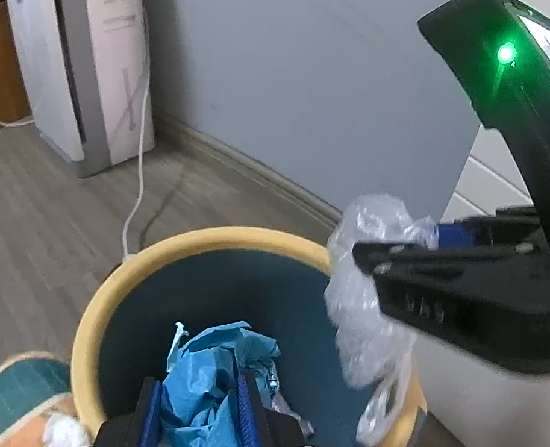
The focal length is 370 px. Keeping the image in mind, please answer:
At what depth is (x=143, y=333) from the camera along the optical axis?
0.301m

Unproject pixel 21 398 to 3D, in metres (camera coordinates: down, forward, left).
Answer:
(0.127, 0.208, 0.190)

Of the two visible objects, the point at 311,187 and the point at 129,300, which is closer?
the point at 129,300

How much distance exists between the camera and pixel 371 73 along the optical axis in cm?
54.0

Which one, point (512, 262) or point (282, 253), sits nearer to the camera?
point (512, 262)

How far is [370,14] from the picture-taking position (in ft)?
1.606

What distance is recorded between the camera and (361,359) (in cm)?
19.1

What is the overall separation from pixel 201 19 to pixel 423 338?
741 mm

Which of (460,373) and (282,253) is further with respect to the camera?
(460,373)

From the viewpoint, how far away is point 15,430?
0.186 meters

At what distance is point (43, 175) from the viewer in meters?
0.860

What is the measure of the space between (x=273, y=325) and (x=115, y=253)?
16.12 inches

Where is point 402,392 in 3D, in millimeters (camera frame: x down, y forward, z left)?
(87, 180, -74)

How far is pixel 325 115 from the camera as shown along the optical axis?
0.644 m

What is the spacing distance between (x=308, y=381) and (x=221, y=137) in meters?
0.631

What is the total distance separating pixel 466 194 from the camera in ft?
1.154

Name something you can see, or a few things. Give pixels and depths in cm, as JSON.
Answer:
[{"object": "patterned rug", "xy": [9, 417], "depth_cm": 19.3}, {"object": "crumpled blue paper", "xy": [214, 381], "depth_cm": 10.7}]

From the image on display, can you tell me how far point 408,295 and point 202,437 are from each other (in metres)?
0.078
